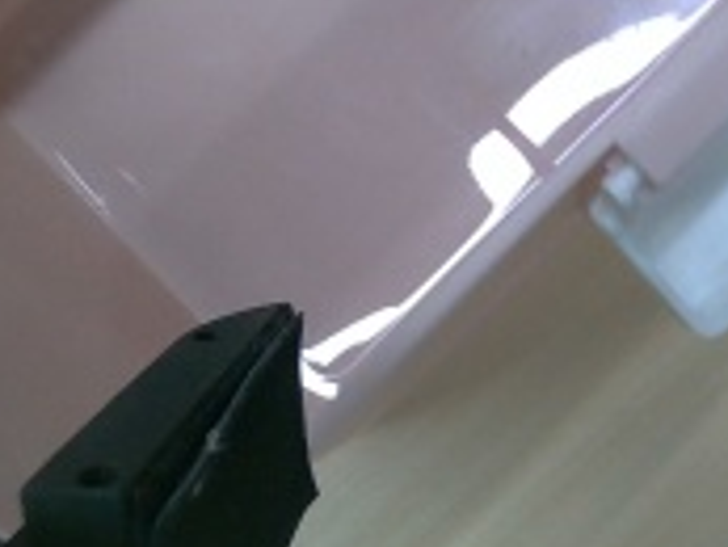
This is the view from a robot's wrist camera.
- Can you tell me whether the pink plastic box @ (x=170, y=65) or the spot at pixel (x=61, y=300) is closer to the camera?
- the spot at pixel (x=61, y=300)
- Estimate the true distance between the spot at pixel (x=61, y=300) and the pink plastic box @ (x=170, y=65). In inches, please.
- 3.2 inches
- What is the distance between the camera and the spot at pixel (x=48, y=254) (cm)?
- 22.4 centimetres
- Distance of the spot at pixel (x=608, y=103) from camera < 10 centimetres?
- no
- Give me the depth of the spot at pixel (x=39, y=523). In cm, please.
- 6.9 centimetres
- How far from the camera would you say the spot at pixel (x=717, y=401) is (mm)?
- 231 millimetres
